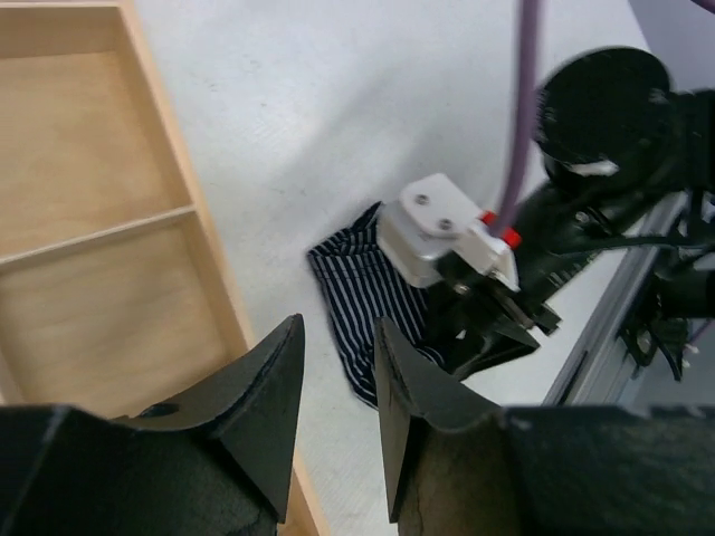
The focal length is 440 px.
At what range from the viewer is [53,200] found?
0.238 meters

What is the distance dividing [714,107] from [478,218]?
0.329 feet

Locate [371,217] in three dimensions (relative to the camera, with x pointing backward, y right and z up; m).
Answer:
(-0.346, 0.013, 0.044)

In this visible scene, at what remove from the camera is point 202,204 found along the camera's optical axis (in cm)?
23.2

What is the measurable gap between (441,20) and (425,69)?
0.057m

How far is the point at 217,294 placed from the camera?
0.258 m

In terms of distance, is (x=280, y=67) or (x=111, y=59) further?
(x=280, y=67)

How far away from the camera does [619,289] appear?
53.0 cm

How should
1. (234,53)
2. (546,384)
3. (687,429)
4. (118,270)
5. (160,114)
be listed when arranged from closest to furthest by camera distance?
(687,429) → (160,114) → (118,270) → (234,53) → (546,384)

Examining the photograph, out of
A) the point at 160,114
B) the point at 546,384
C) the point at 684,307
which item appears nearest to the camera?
the point at 160,114

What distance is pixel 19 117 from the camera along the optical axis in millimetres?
232

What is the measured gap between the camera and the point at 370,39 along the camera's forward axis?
35.9cm

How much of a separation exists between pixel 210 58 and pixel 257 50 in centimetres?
3.5

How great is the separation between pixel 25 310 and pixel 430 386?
0.237 meters

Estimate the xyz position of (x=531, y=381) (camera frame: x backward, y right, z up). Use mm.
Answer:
(-437, 176, -108)

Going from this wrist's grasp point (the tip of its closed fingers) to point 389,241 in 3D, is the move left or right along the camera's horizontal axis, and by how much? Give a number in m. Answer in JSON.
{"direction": "right", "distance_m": 0.022}

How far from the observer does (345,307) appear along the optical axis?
329 millimetres

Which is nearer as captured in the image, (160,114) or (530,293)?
(160,114)

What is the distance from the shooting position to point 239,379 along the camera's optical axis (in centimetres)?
9.1

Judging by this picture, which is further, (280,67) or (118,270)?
(280,67)

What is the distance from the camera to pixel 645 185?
0.687 ft

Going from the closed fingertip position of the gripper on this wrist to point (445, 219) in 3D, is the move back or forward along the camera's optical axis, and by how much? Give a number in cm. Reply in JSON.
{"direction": "forward", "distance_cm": 5.7}

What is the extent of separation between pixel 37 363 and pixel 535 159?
1.474ft

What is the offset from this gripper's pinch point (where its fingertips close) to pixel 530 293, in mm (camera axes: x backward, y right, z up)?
(-105, 107, 5)

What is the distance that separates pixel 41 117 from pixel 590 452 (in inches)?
11.64

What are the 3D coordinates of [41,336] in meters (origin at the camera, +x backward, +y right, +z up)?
(-0.232, -0.167, -0.034)

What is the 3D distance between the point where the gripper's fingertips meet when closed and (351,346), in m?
0.186
